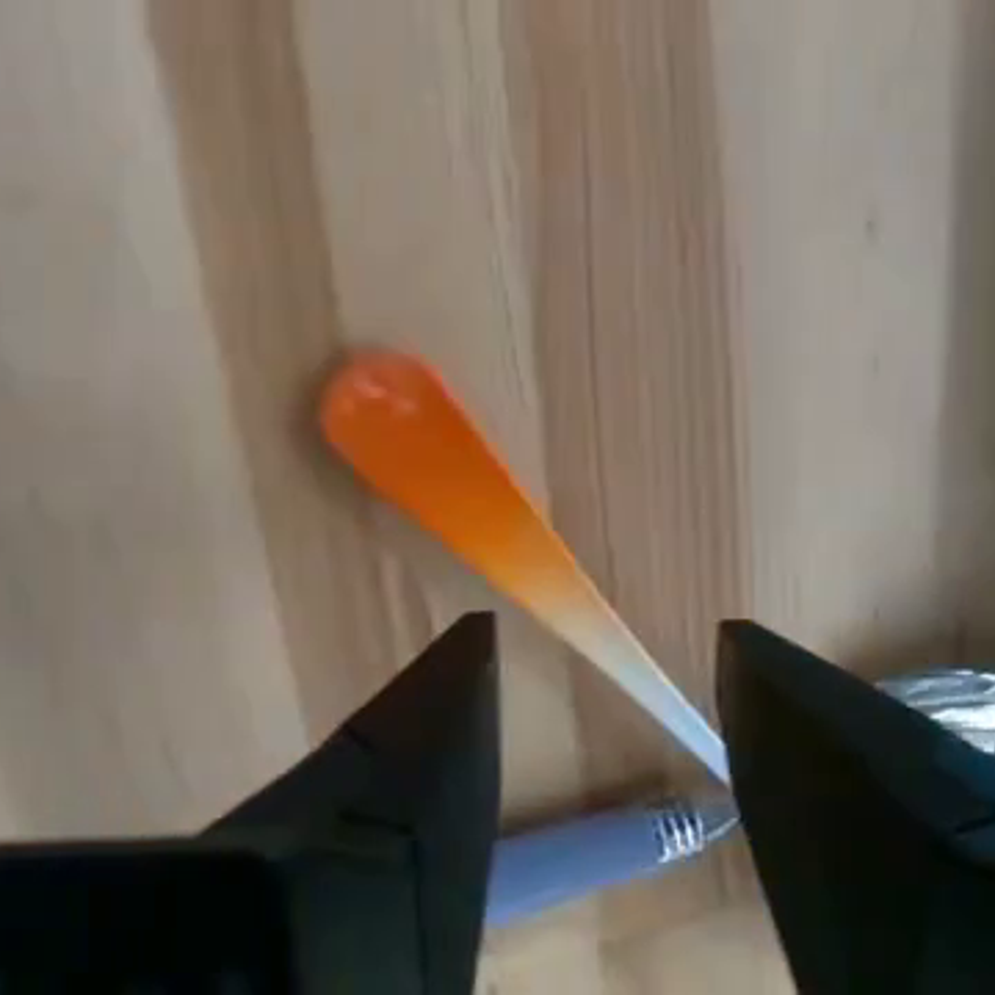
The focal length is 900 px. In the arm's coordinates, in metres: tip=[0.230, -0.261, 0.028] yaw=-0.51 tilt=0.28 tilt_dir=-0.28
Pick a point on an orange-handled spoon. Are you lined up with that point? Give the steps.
Orange-handled spoon: at (474, 540)
Going straight down, the gripper lands at: (555, 556)
Error right in the image ≈ -0.013 m
Error up in the image ≈ 0.004 m
Image right, in the arm's axes = (cos(yaw), sin(yaw)) = (cos(-0.51), sin(-0.51)) = (0.873, -0.488)
Image up, in the arm's axes = (-sin(yaw), cos(yaw)) = (0.488, 0.873)
Move = error right × image right + error up × image up = -0.013 × (0.873, -0.488) + 0.004 × (0.488, 0.873) = (-0.009, 0.010) m
New position = tip + move = (0.230, -0.261) + (-0.009, 0.010) = (0.221, -0.251) m
Length of the move = √((-0.009)² + 0.010²) = 0.013 m
Lined up (within 0.02 m)? 0.013 < 0.02, so yes
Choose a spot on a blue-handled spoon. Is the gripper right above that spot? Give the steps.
Blue-handled spoon: at (573, 849)
Going straight down, the gripper lands at: (555, 556)
Error right in the image ≈ 0.003 m
Error up in the image ≈ -0.055 m
Image right, in the arm's axes = (cos(yaw), sin(yaw)) = (cos(-0.51), sin(-0.51)) = (0.873, -0.488)
Image up, in the arm's axes = (-sin(yaw), cos(yaw)) = (0.488, 0.873)
Move = error right × image right + error up × image up = 0.003 × (0.873, -0.488) + (-0.055) × (0.488, 0.873) = (-0.024, -0.049) m
New position = tip + move = (0.230, -0.261) + (-0.024, -0.049) = (0.206, -0.310) m
Length of the move = √((-0.024)² + (-0.049)²) = 0.055 m
Lined up (within 0.02 m)? 0.055 ≥ 0.02, so no
